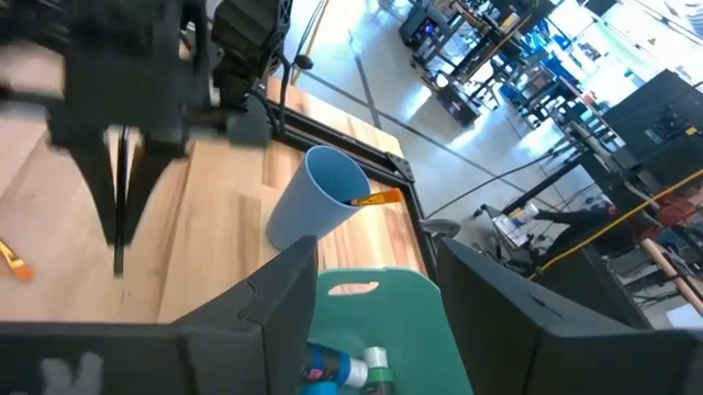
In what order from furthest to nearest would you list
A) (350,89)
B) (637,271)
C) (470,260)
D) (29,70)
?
(350,89)
(637,271)
(29,70)
(470,260)

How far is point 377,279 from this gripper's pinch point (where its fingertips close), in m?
0.24

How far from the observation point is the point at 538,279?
227.9cm

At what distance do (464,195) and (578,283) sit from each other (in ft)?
3.61

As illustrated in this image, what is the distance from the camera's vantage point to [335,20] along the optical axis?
391.5 cm

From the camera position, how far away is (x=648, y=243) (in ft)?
6.98

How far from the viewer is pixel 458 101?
4179 mm

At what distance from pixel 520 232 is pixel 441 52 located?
9.545ft

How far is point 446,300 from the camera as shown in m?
0.10

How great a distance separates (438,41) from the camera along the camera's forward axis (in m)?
4.61

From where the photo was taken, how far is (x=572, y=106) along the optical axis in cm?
476.5

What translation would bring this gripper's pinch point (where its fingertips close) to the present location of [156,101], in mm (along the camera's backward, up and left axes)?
(-68, 68, 107)

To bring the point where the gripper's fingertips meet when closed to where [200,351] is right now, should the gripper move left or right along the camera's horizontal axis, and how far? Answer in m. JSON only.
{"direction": "left", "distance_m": 0.026}

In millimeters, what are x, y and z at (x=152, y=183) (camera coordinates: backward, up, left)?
(-236, 11, 131)

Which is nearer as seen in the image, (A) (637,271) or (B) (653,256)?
(B) (653,256)

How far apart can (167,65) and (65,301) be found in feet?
0.73

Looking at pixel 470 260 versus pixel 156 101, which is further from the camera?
pixel 156 101

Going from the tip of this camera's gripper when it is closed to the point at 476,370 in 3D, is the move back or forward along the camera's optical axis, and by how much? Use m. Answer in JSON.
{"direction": "back", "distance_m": 0.026}

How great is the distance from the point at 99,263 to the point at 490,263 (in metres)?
0.34

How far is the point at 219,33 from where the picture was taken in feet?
1.42

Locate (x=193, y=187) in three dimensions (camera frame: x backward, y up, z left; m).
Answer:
(-0.415, 0.015, 0.181)

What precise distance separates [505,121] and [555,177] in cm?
287.4

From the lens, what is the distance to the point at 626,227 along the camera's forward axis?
7.251 feet

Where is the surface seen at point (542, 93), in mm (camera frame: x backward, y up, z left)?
(-5020, 1510, -2756)

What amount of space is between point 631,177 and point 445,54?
10.769ft

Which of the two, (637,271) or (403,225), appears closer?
(403,225)

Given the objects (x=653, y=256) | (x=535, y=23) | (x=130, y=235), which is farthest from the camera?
(x=535, y=23)
